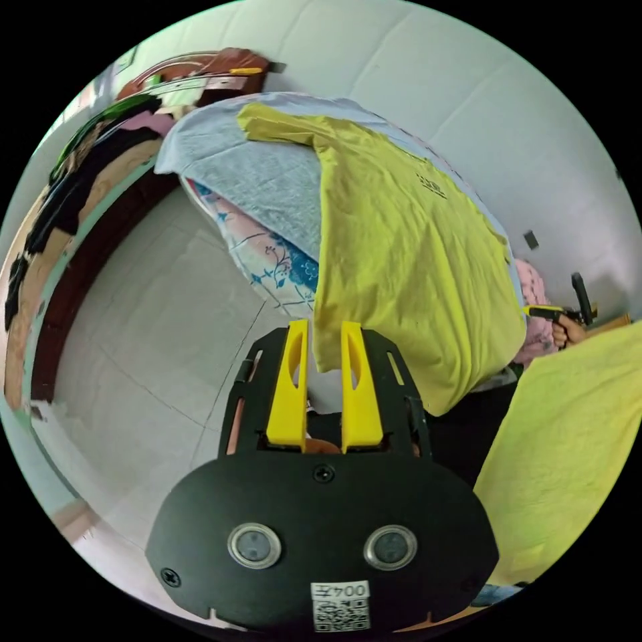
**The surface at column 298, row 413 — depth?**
approximately 3 inches

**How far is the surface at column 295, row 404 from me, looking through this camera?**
approximately 3 inches

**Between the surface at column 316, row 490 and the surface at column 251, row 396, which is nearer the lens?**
the surface at column 316, row 490

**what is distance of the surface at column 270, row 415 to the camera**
approximately 3 inches

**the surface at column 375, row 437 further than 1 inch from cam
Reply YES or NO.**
YES

